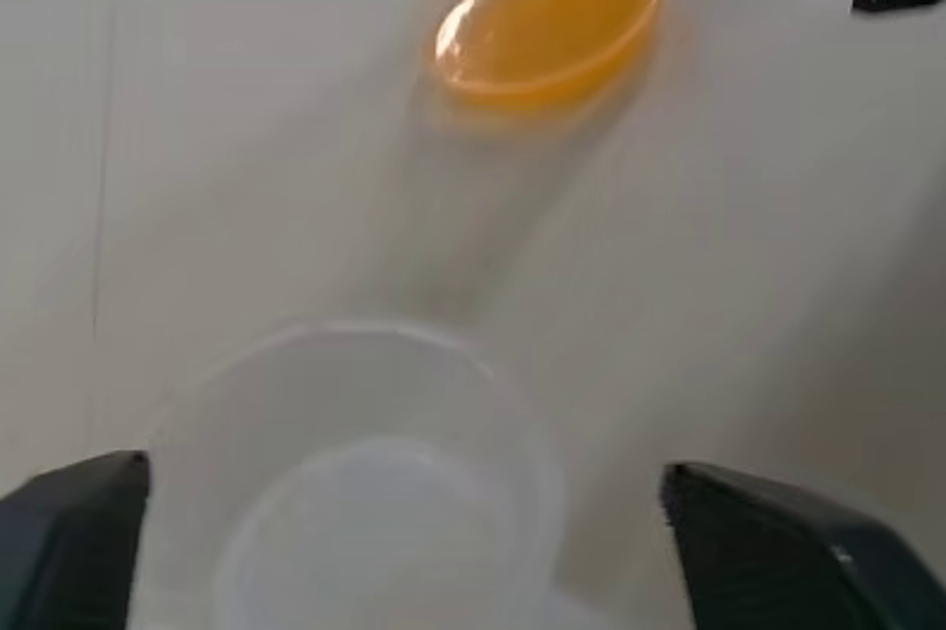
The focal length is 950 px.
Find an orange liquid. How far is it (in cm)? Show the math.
Location: (544, 25)
Edge pixels: (431, 61), (657, 4)
Apparent span = sqrt((657 - 431)**2 + (61 - 4)**2) = 233 px
Real span ~ 9.2 cm
Distance = focal length * real span / apparent span = 950 * 9.2 / 233 = 37.5 cm
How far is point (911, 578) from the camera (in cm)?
6.9
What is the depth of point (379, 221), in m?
0.368
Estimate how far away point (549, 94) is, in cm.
36.2
